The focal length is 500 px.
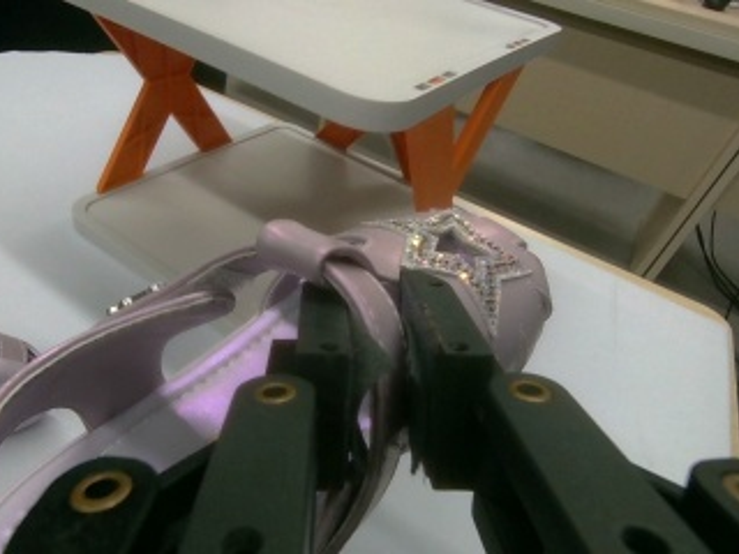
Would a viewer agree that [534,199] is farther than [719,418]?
Yes

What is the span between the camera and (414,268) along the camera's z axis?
128 mm

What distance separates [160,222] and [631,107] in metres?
1.409

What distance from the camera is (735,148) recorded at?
133.7cm

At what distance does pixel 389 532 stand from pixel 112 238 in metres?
0.260

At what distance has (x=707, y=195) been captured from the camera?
1.425 metres

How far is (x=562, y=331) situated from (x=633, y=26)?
1217mm

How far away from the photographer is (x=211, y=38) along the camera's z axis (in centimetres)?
20.2

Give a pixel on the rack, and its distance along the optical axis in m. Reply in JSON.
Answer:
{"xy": [333, 54], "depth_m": 0.218}

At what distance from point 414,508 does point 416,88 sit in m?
0.200

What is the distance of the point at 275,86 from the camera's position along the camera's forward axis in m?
0.195

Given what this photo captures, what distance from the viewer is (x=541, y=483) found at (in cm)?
5.7

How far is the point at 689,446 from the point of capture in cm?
33.2

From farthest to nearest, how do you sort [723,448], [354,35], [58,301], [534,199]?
[534,199], [723,448], [58,301], [354,35]

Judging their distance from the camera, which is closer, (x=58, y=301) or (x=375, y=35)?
(x=375, y=35)

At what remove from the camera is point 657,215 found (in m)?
1.696

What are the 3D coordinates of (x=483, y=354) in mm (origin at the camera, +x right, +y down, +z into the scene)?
(17, 12, 77)

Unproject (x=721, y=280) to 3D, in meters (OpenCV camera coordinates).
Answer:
(1.157, 0.012, 1.757)
